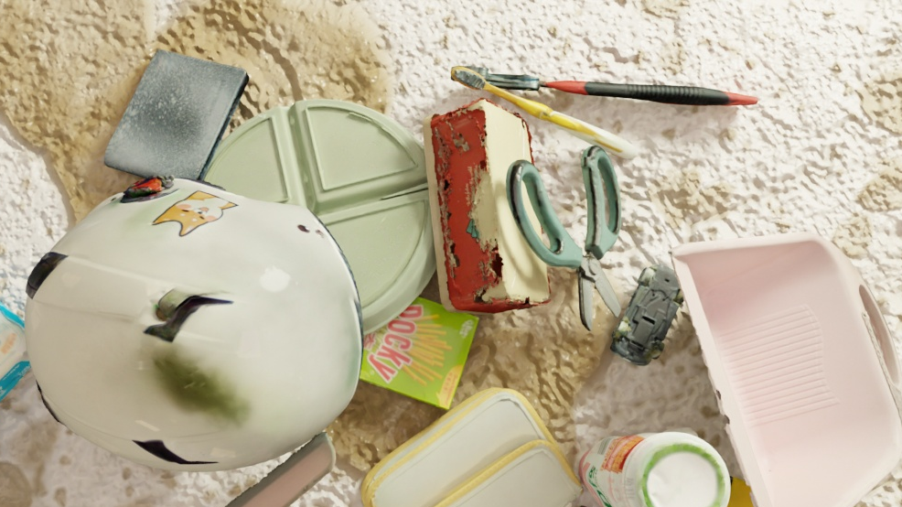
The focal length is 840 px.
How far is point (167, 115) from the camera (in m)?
0.727
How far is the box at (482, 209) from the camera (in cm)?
69.3
